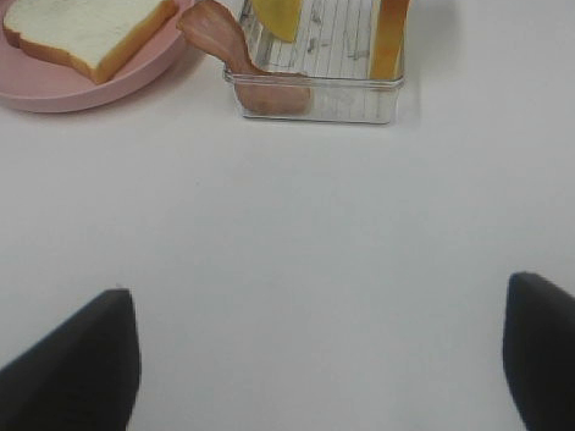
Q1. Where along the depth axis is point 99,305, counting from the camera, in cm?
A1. 11.0 centimeters

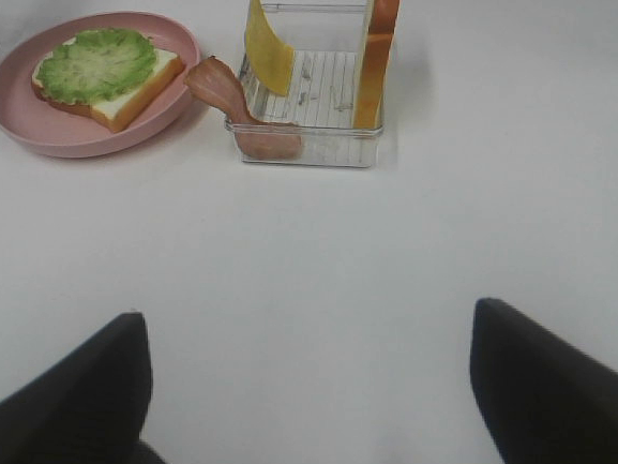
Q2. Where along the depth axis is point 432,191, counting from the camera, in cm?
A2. 45.0 centimeters

